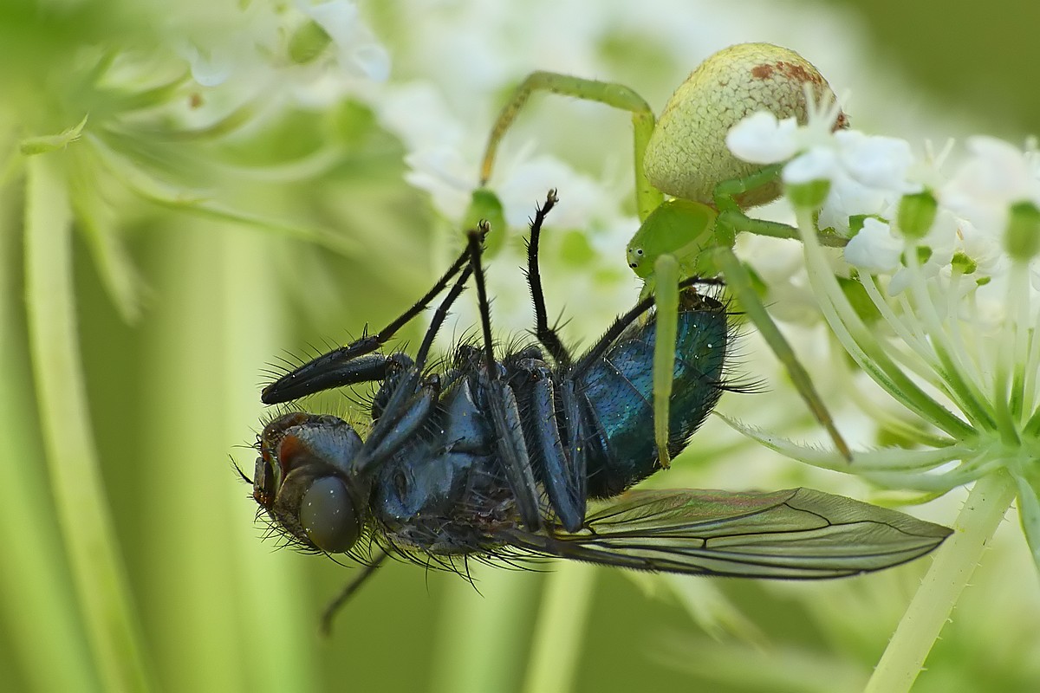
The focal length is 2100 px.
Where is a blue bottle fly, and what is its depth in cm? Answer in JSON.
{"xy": [545, 456], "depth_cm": 4.0}
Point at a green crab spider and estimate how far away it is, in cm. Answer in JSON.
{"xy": [698, 191], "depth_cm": 4.1}
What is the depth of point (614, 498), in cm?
4.1
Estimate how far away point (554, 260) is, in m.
0.048
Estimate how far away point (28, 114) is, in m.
0.046
